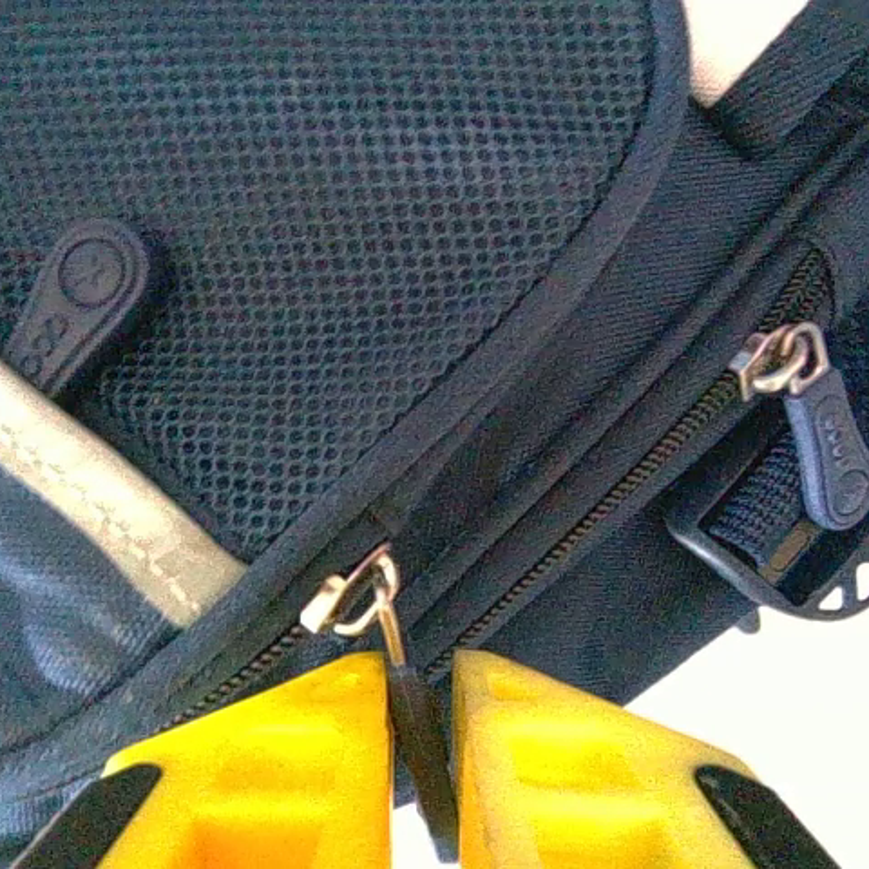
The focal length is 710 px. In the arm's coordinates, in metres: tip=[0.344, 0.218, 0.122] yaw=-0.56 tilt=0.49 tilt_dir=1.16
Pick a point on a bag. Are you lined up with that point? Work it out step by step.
Bag: pixel (451, 190)
Going straight down, the gripper lands at: (428, 688)
Offset right in the image ≈ 0.003 m
Offset up in the image ≈ 0.067 m
Image right, in the arm's axes = (cos(yaw), sin(yaw)) = (cos(-0.56), sin(-0.56)) = (0.847, -0.531)
Image up, in the arm's axes = (-sin(yaw), cos(yaw)) = (0.531, 0.847)
Move = offset right × image right + offset up × image up = 0.003 × (0.847, -0.531) + 0.067 × (0.531, 0.847) = (0.038, 0.055) m
Goal = tip + move = (0.344, 0.218) + (0.038, 0.055) = (0.382, 0.273) m
Length of the move = √(0.038² + 0.055²) = 0.067 m
Lined up (within 0.02 m)? 0.067 ≥ 0.02, so no
